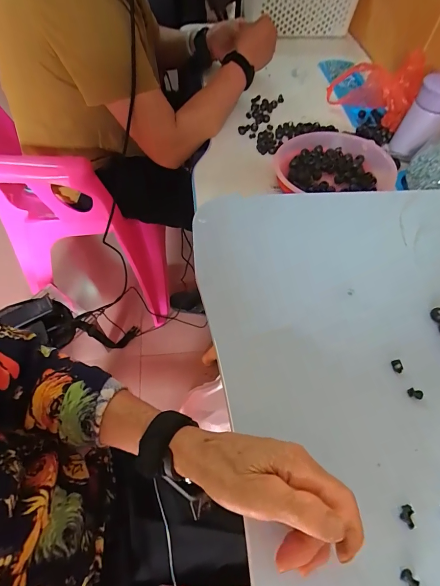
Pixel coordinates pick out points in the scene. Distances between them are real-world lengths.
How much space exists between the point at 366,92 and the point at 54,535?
2.789 ft

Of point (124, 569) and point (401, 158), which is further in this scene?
point (401, 158)

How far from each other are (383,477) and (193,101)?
24.65 inches

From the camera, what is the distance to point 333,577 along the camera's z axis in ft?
0.823

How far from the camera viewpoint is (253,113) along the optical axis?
2.180ft

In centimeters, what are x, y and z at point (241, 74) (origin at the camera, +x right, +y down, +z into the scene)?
(4.0, -41.0, 60.9)

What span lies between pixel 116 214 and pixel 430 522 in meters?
0.787

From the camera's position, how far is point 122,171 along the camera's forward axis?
70.1 centimetres

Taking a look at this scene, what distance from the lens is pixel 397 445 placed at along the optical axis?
292 mm

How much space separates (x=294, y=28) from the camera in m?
0.815

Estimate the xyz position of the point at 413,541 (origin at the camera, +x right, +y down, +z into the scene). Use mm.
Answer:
(152, 195, 255)

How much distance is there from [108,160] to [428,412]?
0.696 meters

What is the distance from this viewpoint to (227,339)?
14.67 inches

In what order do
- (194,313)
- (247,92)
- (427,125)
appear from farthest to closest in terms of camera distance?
(194,313)
(247,92)
(427,125)

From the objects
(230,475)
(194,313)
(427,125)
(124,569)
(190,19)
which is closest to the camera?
(230,475)

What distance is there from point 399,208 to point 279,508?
392 mm

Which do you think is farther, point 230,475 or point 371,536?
point 371,536

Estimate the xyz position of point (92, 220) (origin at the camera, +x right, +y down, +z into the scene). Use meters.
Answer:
(-0.315, -0.180, 0.805)

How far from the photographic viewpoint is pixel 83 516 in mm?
312

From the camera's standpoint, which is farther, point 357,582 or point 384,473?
point 384,473

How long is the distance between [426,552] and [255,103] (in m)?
0.746

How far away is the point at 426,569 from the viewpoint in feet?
0.804

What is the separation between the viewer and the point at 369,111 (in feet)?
2.299
